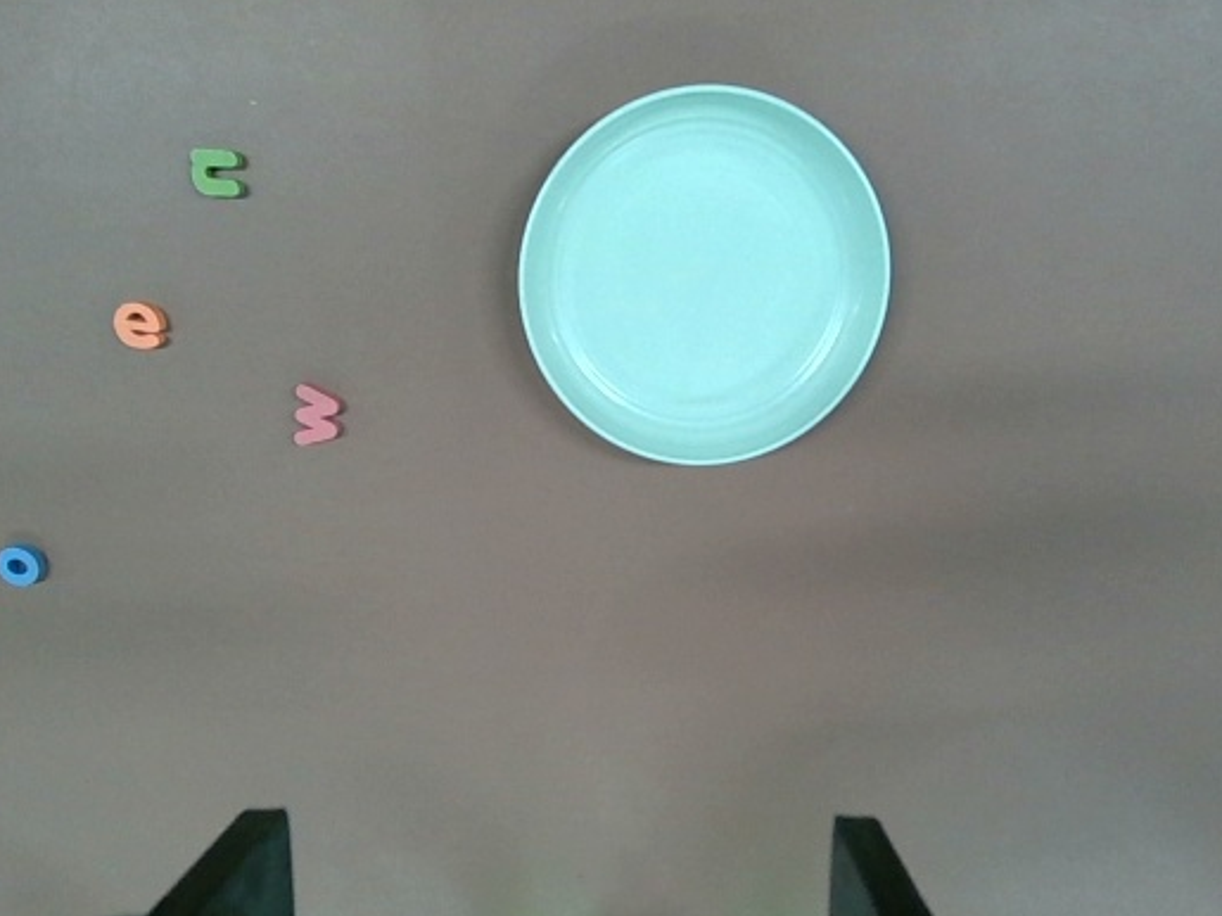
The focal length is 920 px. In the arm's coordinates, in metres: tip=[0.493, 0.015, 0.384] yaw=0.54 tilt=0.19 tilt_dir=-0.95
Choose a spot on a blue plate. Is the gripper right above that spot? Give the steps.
Blue plate: pixel (705, 238)
Spot straight below the gripper: (593, 412)
Gap right in the picture: about 0.063 m
Gap up in the picture: about 0.093 m
Picture right, in the arm's axes = (cos(yaw), sin(yaw)) = (cos(0.54), sin(0.54)) = (0.858, 0.514)
Picture up, in the arm's axes = (-sin(yaw), cos(yaw)) = (-0.514, 0.858)
Move = gap right * picture right + gap up * picture up = 0.063 * (0.858, 0.514) + 0.093 * (-0.514, 0.858) = (0.006, 0.112) m
Goal = tip + move = (0.493, 0.015) + (0.006, 0.112) = (0.499, 0.127) m
Distance to move = sqrt(0.006^2 + 0.112^2) = 0.112 m
Lined up (within 0.02 m)? 0.112 >= 0.02, so no
